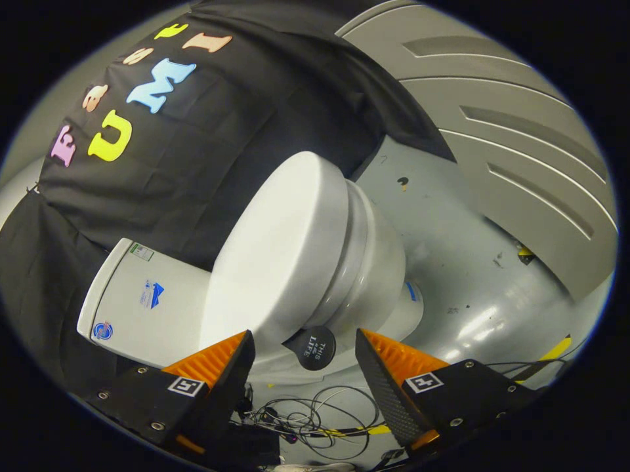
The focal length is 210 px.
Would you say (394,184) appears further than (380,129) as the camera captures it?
No

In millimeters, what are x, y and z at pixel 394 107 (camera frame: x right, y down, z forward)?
(381, -704, 791)

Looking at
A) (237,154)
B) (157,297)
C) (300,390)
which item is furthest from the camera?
(237,154)

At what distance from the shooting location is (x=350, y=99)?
0.88 m

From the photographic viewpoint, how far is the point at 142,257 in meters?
0.42

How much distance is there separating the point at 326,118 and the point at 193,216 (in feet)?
2.91

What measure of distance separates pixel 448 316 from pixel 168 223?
1.29 meters

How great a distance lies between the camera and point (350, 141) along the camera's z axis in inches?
39.82

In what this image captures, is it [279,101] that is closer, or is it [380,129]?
[279,101]

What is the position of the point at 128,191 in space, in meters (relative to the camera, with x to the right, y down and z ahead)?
(-1.002, -0.297, 0.814)

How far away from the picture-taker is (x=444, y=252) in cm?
54.1

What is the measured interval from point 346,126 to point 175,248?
1.20 m

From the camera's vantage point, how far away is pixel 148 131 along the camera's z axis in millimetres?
714

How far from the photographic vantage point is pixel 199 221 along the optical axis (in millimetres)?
1020

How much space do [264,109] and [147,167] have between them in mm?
677

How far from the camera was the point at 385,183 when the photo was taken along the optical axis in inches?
33.16

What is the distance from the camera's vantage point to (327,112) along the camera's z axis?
0.90 m

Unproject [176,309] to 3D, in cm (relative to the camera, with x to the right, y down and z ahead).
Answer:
(-31.6, 19.0, 38.8)

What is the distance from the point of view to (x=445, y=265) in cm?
52.1

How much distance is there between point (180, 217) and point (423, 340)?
120.9 cm

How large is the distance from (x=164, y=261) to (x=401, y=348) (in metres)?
0.57

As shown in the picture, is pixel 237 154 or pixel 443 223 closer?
pixel 443 223

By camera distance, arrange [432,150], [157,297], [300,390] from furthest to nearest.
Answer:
[432,150]
[300,390]
[157,297]
